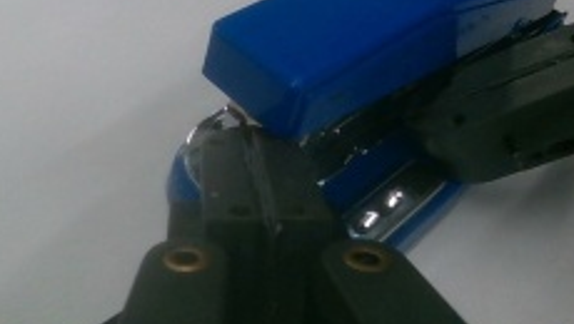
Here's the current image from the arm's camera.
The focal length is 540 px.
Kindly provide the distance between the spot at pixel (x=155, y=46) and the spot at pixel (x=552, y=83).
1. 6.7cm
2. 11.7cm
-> 2
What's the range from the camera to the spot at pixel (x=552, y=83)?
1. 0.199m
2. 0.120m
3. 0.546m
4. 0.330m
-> 2
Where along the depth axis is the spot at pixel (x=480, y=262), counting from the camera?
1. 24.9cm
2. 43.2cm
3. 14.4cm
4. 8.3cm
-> 3
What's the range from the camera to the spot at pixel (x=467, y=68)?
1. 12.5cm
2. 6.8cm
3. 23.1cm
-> 1
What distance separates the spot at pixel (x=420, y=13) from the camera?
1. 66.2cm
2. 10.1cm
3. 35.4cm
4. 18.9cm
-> 2
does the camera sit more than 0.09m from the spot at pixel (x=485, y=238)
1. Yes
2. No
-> 1
